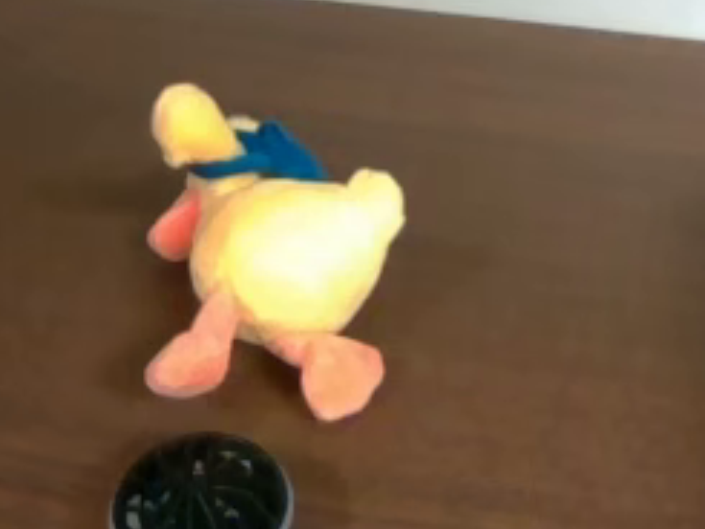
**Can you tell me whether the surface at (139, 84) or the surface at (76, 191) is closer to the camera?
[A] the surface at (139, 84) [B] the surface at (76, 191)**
B

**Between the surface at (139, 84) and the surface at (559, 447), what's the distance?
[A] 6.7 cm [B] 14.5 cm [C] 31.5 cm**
C

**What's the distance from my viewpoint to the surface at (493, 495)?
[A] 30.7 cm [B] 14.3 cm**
A

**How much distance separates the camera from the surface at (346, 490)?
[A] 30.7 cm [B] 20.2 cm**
A

